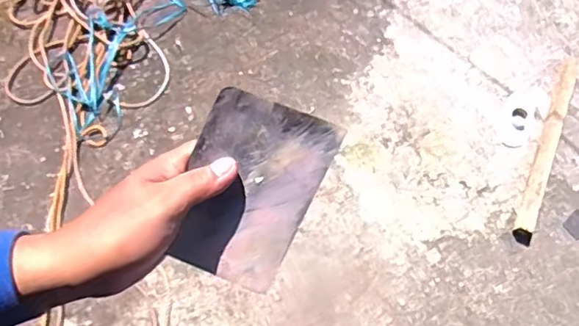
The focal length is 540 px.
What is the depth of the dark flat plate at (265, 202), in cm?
39.5
